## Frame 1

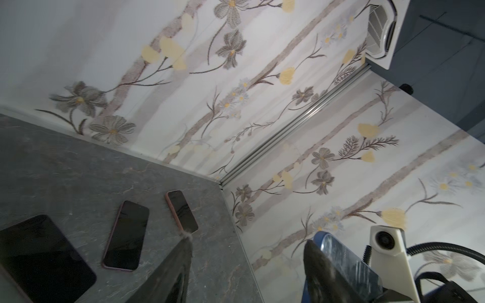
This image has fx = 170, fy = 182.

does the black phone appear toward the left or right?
Left
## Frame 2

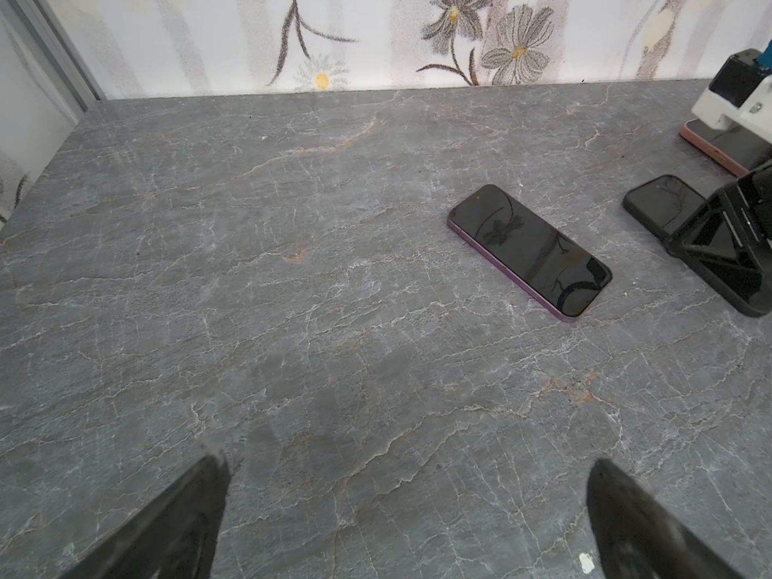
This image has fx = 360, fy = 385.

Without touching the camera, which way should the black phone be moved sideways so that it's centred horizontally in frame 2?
Left
